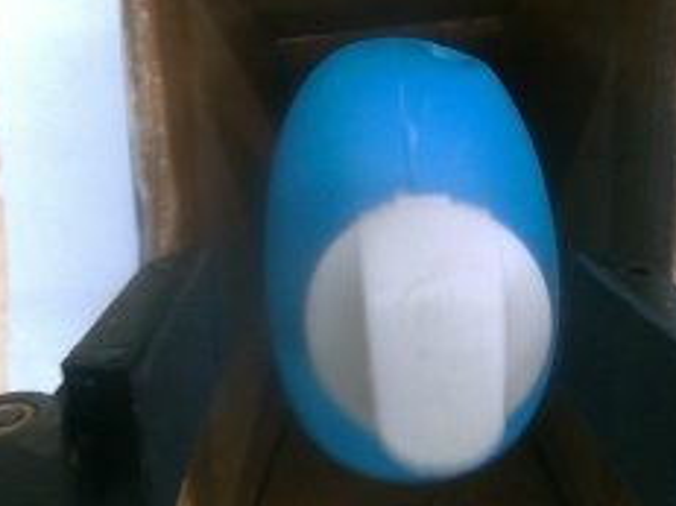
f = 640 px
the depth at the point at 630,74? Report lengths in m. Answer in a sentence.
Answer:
Looking through the camera, the point at 630,74 is about 0.127 metres away.
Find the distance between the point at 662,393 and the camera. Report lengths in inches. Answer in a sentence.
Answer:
Measured from the camera, the point at 662,393 is 3.1 inches away.
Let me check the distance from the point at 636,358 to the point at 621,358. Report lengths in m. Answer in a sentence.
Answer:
The distance separating the point at 636,358 and the point at 621,358 is roughly 0.003 metres.
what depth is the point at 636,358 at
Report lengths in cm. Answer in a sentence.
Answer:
The distance between the lens and the point at 636,358 is 8.2 centimetres.
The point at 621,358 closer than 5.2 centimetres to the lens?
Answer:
No.
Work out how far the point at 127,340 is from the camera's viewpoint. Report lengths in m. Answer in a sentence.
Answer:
Looking through the camera, the point at 127,340 is about 0.075 metres away.
